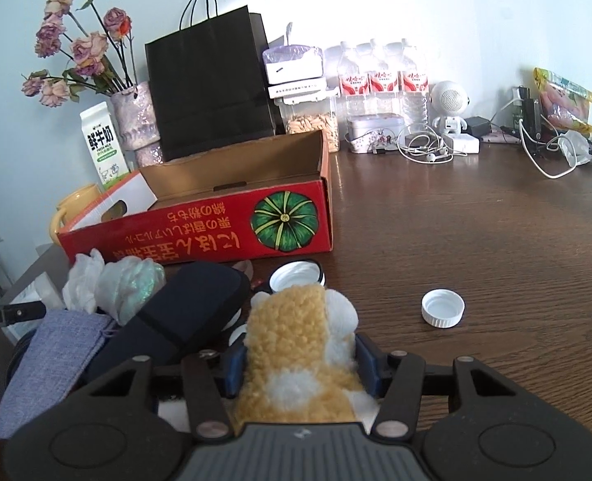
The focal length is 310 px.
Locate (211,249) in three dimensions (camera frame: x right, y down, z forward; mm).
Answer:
(-82, 8, 288)

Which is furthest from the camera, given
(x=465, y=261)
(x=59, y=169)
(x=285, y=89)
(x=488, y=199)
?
(x=59, y=169)

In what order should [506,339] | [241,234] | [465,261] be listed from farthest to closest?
[241,234] > [465,261] > [506,339]

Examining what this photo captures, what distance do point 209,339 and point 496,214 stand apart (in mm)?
319

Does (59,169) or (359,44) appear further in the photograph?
(59,169)

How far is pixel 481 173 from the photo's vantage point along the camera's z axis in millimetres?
401

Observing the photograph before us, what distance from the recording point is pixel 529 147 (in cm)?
48.6

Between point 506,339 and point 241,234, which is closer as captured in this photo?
point 506,339

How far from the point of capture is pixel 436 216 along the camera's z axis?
12.17 inches

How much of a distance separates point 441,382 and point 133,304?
21.8 centimetres

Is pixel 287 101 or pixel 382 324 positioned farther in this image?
pixel 287 101

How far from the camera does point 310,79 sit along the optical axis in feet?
1.64

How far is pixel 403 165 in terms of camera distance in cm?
46.2

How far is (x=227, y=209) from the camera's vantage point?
0.26m

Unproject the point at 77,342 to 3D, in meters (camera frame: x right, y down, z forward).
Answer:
(-0.172, 0.075, 0.185)

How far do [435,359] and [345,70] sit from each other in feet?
1.94

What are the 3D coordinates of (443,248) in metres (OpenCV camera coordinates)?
(0.135, 0.006, 0.257)

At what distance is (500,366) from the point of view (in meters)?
0.14

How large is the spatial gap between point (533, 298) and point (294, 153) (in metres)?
0.38

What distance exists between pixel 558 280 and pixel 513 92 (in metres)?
0.57

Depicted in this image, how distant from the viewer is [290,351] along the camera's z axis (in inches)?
4.10

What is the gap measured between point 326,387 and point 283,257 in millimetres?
197

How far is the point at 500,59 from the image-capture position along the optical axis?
0.50 meters
